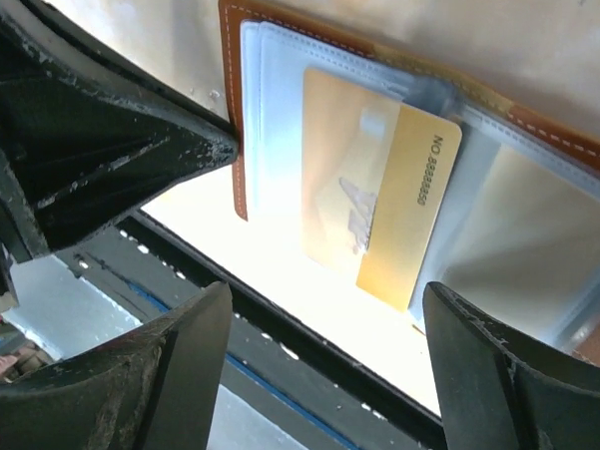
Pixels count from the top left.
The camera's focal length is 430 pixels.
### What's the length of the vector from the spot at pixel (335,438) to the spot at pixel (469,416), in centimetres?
About 23.8 cm.

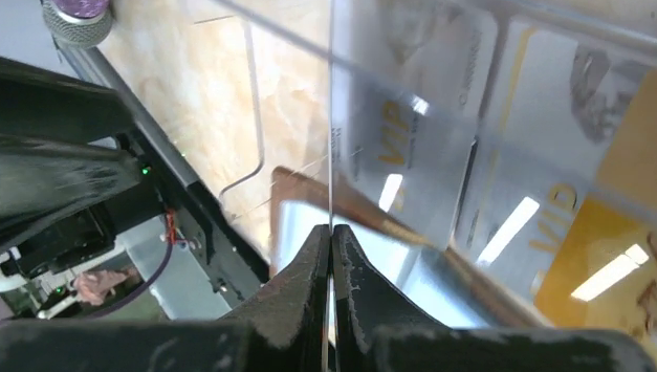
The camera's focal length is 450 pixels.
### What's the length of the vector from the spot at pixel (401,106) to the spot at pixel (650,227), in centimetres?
About 8.2 cm.

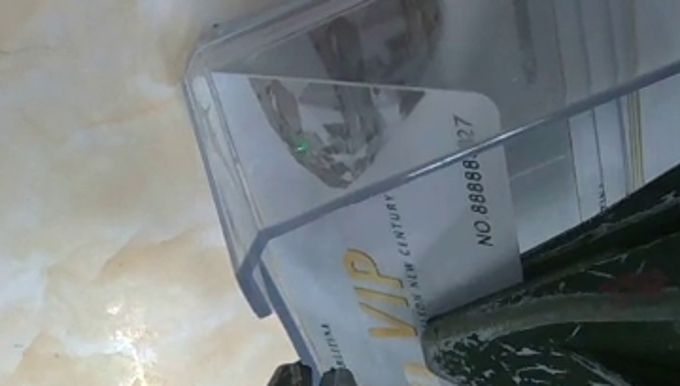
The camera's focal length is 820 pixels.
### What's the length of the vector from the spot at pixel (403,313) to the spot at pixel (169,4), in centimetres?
About 7.2 cm.

